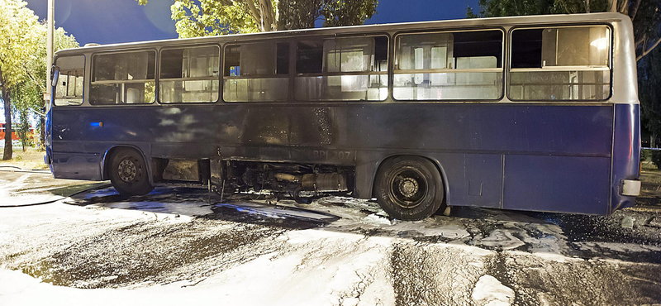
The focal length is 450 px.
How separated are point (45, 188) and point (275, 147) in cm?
642

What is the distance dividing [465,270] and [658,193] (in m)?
8.83

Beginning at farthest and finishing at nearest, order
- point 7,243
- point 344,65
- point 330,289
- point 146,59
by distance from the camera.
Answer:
point 146,59
point 344,65
point 7,243
point 330,289

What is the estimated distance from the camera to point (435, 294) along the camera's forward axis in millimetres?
3816

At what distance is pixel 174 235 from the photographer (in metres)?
5.89

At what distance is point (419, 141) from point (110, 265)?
13.9 feet

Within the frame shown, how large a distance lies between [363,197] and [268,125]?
6.37 feet

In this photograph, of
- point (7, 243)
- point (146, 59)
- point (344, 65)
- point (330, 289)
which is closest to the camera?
point (330, 289)

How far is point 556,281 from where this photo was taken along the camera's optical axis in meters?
4.12

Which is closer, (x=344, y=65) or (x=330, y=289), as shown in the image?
(x=330, y=289)

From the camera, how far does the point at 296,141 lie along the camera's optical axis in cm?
711

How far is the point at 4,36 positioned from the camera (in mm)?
19250

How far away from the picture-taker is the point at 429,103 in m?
6.42

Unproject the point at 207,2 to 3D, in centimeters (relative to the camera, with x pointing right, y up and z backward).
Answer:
(-495, 605, -1802)

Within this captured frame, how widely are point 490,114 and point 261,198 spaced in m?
4.60

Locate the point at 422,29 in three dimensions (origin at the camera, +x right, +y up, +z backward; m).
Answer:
(1.34, 1.80, -6.50)

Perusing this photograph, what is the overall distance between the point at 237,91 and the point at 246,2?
352 inches

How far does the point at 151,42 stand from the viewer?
8.20 metres

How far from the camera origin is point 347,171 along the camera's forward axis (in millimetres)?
7000

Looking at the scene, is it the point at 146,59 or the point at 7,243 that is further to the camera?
the point at 146,59

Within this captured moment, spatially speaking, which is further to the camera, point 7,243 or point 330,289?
point 7,243

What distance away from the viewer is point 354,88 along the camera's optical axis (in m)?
6.79

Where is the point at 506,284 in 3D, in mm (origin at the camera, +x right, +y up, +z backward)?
(1592, -1189, -4027)
